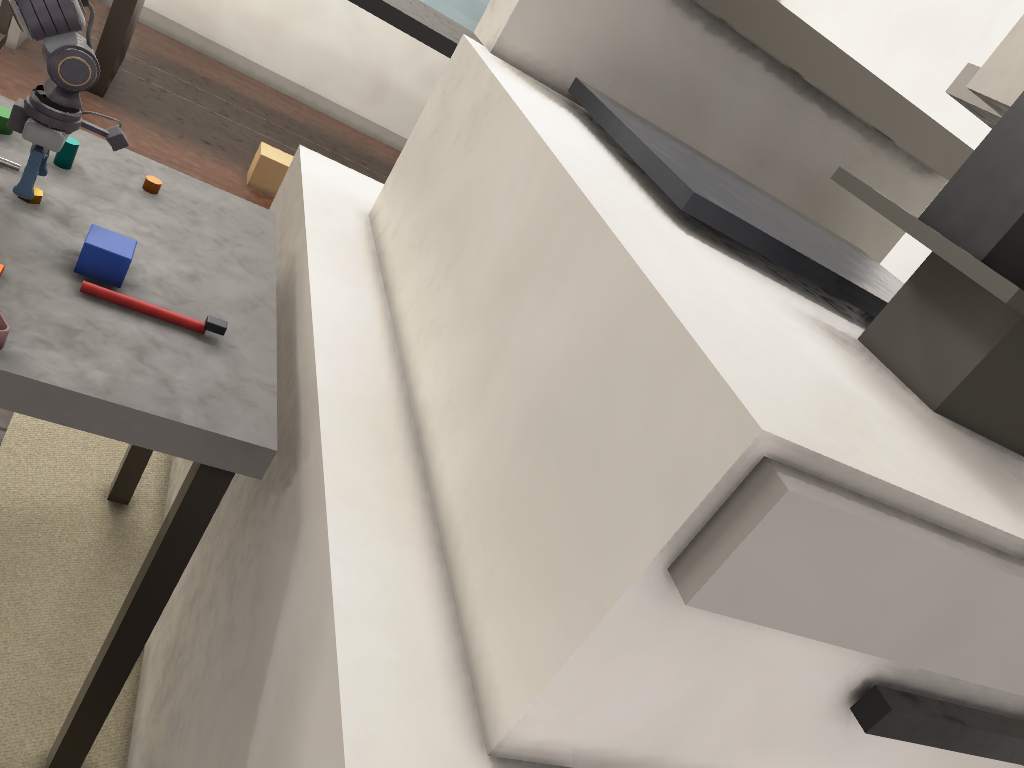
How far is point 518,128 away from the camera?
1.265 metres

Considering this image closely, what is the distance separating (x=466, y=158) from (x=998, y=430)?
894mm

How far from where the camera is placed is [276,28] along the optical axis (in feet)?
16.024

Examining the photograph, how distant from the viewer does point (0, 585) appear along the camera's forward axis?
1.551m

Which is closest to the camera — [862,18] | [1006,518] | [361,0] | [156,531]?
[1006,518]

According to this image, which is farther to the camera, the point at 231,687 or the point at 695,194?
the point at 695,194

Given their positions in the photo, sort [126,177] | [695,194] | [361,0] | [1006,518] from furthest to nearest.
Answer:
[361,0] → [126,177] → [695,194] → [1006,518]

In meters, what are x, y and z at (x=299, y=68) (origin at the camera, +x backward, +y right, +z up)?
(-5.033, -1.254, 1.862)

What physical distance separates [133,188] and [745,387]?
1114mm

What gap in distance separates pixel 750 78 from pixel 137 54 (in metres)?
3.571

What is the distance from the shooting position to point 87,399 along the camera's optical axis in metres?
0.953

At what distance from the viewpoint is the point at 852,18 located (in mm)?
3318

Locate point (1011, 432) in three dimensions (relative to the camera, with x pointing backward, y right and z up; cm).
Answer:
(-116.0, 67.9, -6.6)

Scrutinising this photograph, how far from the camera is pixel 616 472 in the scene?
2.583ft

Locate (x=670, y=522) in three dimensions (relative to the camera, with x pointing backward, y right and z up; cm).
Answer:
(-70.3, 13.1, -11.4)

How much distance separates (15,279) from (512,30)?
39.85 inches

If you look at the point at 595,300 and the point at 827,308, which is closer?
the point at 595,300

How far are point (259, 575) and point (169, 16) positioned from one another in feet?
14.933

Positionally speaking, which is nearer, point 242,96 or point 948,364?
point 948,364

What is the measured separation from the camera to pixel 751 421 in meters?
0.661

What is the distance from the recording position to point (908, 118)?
186.1 centimetres

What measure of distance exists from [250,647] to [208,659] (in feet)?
0.622

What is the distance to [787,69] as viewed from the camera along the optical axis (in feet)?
5.934
